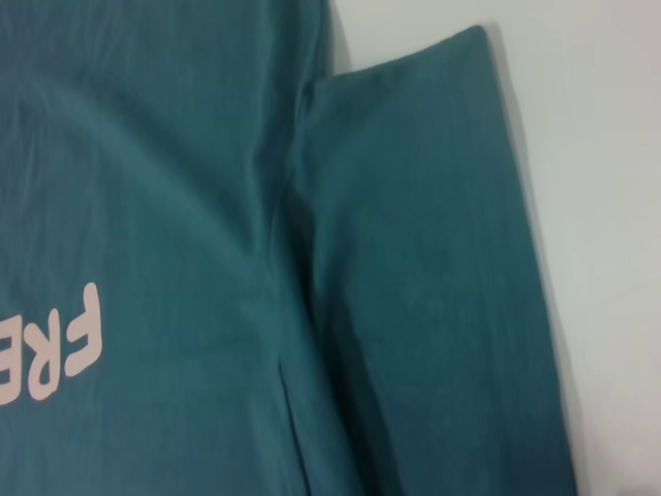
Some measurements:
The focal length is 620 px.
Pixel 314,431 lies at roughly 245 mm from the camera.
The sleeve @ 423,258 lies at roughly 239 mm from the camera.
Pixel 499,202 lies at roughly 226 mm from the camera.
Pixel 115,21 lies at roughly 407 mm from the camera.
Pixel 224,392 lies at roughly 280 mm from the camera.
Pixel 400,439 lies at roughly 228 mm from the camera.
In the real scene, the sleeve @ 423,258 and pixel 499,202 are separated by 35 mm, point to point.
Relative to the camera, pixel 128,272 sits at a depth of 340 mm.
